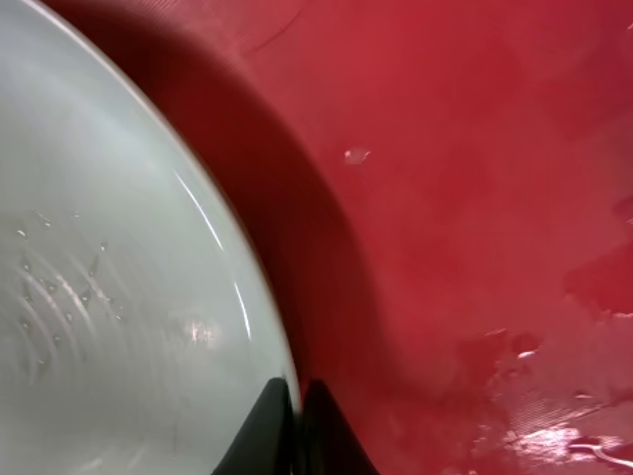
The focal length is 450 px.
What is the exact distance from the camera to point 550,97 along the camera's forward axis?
0.076 metres

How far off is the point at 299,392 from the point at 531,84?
78mm

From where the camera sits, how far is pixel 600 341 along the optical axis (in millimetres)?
88

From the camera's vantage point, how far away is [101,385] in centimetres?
11.0

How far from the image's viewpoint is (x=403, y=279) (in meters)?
0.091

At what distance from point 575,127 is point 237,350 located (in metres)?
0.079

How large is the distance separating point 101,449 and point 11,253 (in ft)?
0.187

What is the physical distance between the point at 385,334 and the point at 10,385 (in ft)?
0.331

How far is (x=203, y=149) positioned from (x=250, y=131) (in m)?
0.011

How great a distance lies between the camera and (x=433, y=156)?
82 millimetres

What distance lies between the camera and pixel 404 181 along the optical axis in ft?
0.278

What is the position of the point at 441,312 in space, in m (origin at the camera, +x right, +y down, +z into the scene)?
(0.025, 0.015, 0.091)

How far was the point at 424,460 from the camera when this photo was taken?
0.104m

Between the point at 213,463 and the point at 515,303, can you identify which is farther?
the point at 213,463

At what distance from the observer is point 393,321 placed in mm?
94

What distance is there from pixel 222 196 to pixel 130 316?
0.123ft

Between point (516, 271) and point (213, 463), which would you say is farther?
point (213, 463)

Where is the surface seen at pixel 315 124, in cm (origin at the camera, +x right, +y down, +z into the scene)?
(0.0, -2.1, 8.4)

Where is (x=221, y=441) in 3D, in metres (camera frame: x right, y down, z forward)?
(-0.023, 0.050, 0.108)

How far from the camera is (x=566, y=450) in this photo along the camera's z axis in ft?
0.317

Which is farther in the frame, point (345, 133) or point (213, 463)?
point (213, 463)
